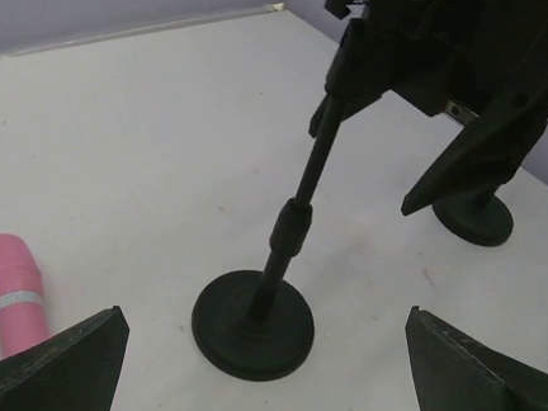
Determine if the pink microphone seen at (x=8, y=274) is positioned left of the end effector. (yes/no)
yes

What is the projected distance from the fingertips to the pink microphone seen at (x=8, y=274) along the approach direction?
Roughly 147 mm ahead of the tips.

